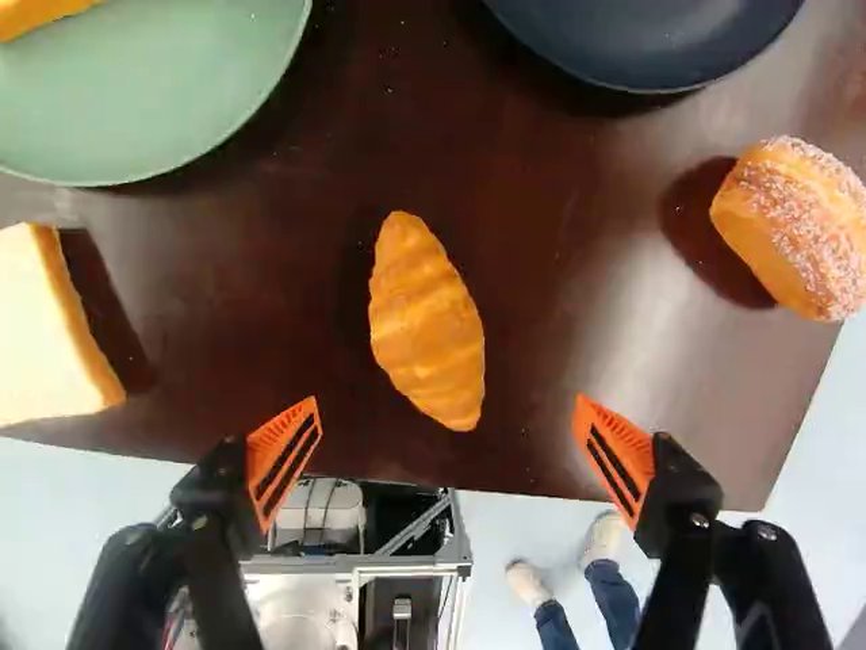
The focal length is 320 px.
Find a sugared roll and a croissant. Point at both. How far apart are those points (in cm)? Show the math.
Sugared roll: at (789, 209), depth ≈ 18.2 cm
Croissant: at (425, 321), depth ≈ 17.9 cm
Difference across the image ≈ 22.1 cm
Depth difference = 18.2 - 17.9 = 0.3 cm
Total distance = √(difference across the image² + depth difference²) = √(22.1² + 0.3²) = 22.1 cm
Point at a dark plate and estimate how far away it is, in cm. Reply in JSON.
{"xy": [636, 46], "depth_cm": 19.3}
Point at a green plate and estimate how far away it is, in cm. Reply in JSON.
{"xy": [127, 88], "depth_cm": 17.0}
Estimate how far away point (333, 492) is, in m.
0.661
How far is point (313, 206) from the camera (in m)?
0.201
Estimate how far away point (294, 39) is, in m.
0.166
